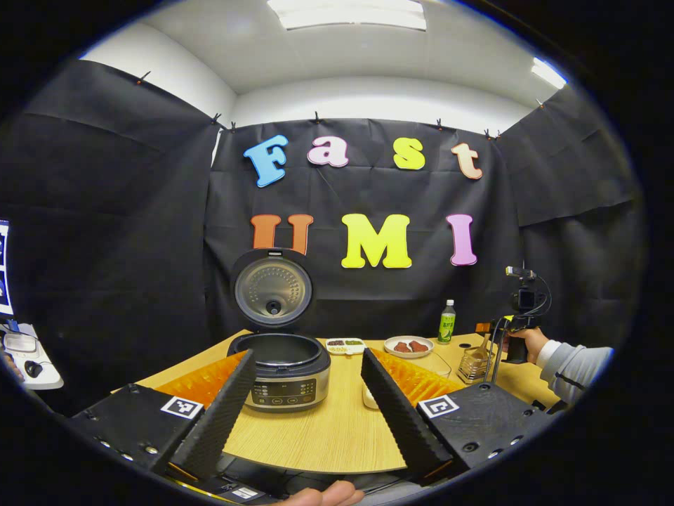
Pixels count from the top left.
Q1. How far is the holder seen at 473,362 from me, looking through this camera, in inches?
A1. 17.4 in

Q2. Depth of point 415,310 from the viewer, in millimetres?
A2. 1014 mm

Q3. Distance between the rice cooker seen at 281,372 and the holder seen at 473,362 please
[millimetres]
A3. 480 mm

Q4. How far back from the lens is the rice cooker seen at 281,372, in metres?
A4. 0.343 m

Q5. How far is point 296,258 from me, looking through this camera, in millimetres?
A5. 525 mm

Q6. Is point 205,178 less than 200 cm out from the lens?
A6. Yes

